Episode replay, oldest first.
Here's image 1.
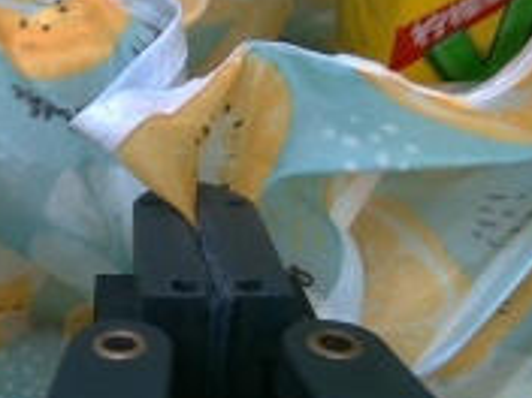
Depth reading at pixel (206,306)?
Approx. 7.8 centimeters.
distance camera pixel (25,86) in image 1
Approx. 8.7 centimeters.
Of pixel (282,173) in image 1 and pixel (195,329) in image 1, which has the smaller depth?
Pixel (195,329) in image 1.
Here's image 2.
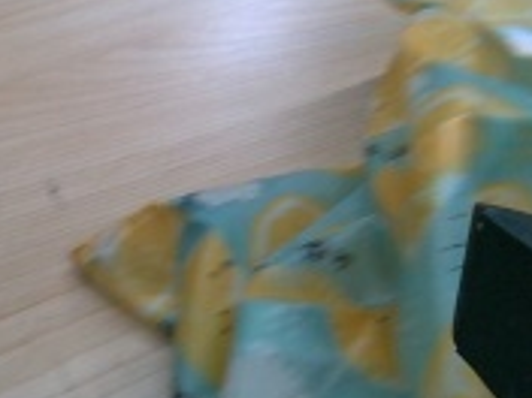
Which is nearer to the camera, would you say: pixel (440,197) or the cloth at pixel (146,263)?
Pixel (440,197).
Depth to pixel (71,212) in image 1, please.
Approx. 9.0 centimeters.
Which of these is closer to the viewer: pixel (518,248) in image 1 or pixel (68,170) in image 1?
Pixel (68,170) in image 1.
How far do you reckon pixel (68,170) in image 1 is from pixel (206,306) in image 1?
Approx. 2.8 centimeters.
